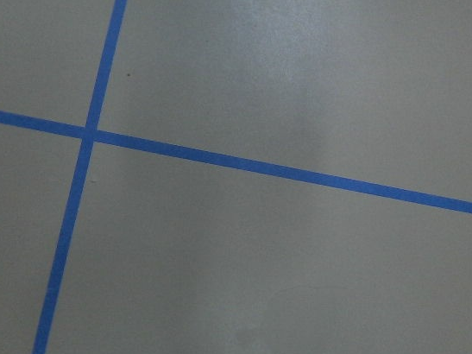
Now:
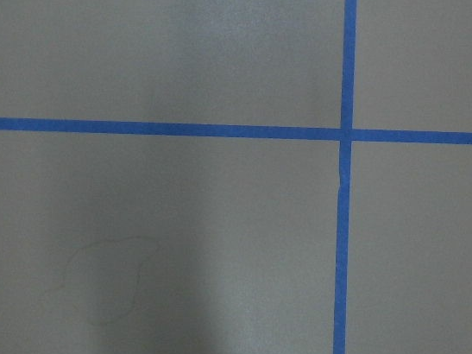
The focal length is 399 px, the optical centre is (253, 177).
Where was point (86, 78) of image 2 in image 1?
[310, 131]
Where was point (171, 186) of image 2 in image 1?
[372, 243]
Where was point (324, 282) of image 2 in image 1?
out of view
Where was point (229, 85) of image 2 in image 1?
[434, 159]
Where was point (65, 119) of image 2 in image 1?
[285, 166]
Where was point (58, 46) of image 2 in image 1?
[289, 99]
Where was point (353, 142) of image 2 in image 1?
out of view
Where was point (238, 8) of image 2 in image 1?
[450, 92]
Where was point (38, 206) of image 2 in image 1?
[248, 244]
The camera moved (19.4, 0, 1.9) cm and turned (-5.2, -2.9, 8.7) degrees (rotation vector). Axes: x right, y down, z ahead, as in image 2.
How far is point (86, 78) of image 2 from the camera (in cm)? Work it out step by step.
In image 1: (310, 131)
Lens distortion: small
With the camera's turn undone = (310, 131) rotated by (5.2, 2.9, -8.7) degrees = (321, 84)
Shift in x = 321 - 86 = 235 px
Pixels from centre = 321 - 253 = 68 px
Depth = (focal length * move right - pixels from centre * move ahead) / shift = (399 * 19.4 - 68 * 1.9) / 235 = (7740.6 - 129.2) / 235 = 7611.4 / 235 = 32.4 cm
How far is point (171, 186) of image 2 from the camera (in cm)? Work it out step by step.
In image 1: (372, 243)
Lens distortion: small
With the camera's turn undone = (372, 243) rotated by (5.2, 2.9, -8.7) degrees = (399, 187)
Shift in x = 399 - 171 = 228 px
Pixels from centre = 399 - 253 = 146 px
Depth = (focal length * move right - pixels from centre * move ahead) / shift = (399 * 19.4 - 146 * 1.9) / 228 = (7740.6 - 277.4) / 228 = 7463.2 / 228 = 32.7 cm
